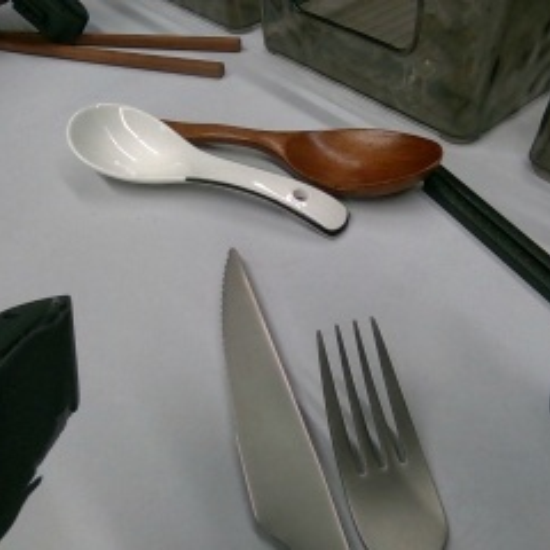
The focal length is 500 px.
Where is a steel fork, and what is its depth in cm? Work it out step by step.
Position in the image: (383, 468)
Edges: (336, 454), (412, 429)
Apparent span = √((412 - 336)² + (454 - 429)²) = 80 px
Actual span ≈ 2.3 cm
Distance from the camera = focal length × actual span / apparent span = 500 × 2.3 / 80 = 14.4 cm
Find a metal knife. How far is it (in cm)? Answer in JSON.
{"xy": [294, 514], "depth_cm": 12.8}
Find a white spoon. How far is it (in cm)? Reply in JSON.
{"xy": [122, 143], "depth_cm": 23.0}
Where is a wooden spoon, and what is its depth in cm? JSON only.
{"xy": [363, 163], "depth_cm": 20.0}
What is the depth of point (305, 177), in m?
0.205
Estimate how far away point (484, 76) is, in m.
0.200
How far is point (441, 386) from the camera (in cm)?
15.0
